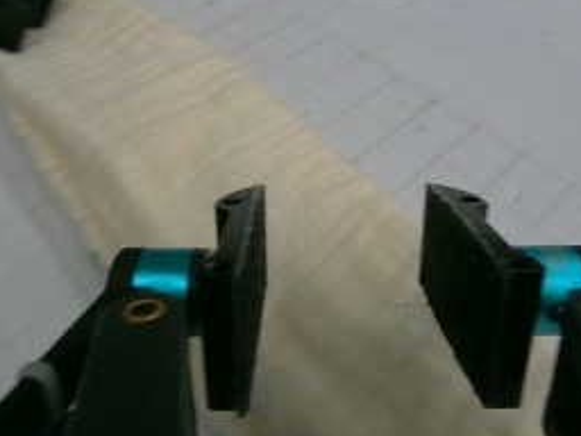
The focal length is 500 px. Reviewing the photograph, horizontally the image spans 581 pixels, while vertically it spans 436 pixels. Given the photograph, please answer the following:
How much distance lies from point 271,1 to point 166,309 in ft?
0.667

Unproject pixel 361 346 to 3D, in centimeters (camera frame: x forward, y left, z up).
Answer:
(13.4, -1.9, -3.5)

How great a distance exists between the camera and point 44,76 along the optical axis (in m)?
0.197

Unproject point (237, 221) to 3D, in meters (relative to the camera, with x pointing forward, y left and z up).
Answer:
(0.089, 0.010, -0.001)

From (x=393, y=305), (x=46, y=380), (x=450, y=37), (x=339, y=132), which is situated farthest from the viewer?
(x=450, y=37)

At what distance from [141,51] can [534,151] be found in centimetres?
16.0

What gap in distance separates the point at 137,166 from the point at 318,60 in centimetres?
9.0

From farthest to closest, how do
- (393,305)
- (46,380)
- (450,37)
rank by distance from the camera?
(450,37), (393,305), (46,380)

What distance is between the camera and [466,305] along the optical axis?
0.084m

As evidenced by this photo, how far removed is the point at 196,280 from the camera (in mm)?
76

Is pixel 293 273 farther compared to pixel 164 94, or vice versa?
pixel 164 94

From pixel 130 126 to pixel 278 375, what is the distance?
0.106 metres

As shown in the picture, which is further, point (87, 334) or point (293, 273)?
point (293, 273)

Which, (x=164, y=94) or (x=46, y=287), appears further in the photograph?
(x=164, y=94)

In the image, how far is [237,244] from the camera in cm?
8.1

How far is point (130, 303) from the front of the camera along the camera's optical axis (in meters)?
0.069

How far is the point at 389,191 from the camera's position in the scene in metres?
0.167

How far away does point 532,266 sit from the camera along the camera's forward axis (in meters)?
0.071

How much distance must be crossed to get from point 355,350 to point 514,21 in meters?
0.175

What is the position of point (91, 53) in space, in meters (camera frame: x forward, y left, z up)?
(0.206, 0.083, 0.069)

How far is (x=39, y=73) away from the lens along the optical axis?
19.9 cm

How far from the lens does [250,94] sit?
191 millimetres

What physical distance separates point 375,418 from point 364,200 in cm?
6.8
